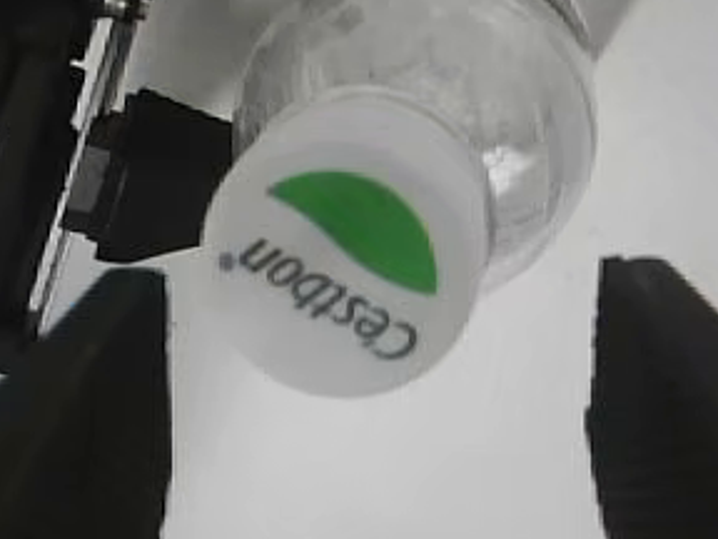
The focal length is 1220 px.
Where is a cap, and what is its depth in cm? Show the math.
Pixel: (347, 235)
Edges: (266, 371), (435, 117)
Apparent span = sqrt((435 - 266)**2 + (371 - 117)**2) = 305 px
True span ~ 3.2 cm
Depth = focal length * true span / apparent span = 1220 * 3.2 / 305 = 12.8 cm
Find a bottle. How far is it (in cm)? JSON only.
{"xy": [415, 123], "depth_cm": 13.0}
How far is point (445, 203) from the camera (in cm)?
12.6
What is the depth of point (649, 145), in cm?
29.7
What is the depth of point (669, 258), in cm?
30.2
